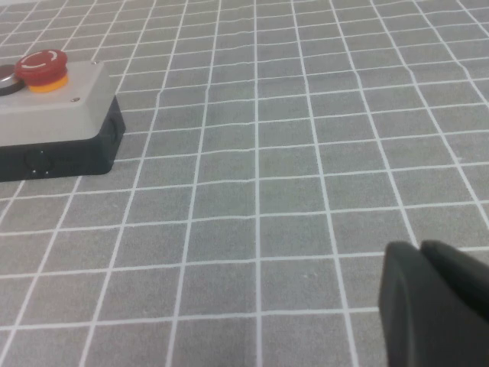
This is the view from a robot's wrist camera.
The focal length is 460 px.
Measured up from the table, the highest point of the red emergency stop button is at 8.7cm.
